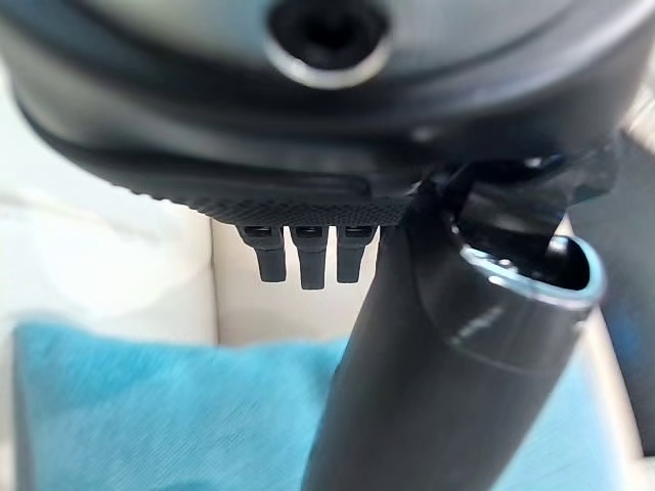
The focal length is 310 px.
Between the surface at [13, 223] and the surface at [419, 33], the distance is 26 cm.
The estimated depth of the surface at [246, 167] from the camera is 6 cm.
The surface at [246, 167] and the surface at [500, 185] are 5 cm apart.
In the depth comparison of the surface at [419, 33] and the surface at [420, 381], the closer one is the surface at [419, 33].
The camera sees the surface at [392, 394] at a depth of 6 cm.
Along the camera's viewing axis, the surface at [500, 185] is 6 cm out.
